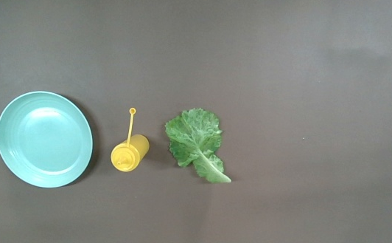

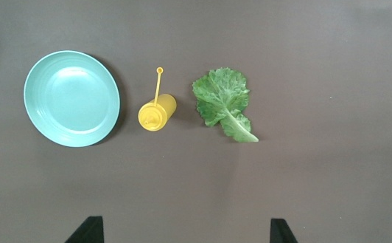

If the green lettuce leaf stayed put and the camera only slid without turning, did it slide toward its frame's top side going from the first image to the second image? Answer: No
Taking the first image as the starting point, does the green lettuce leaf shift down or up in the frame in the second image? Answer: Up
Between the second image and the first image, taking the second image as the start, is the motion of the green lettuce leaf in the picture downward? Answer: Yes
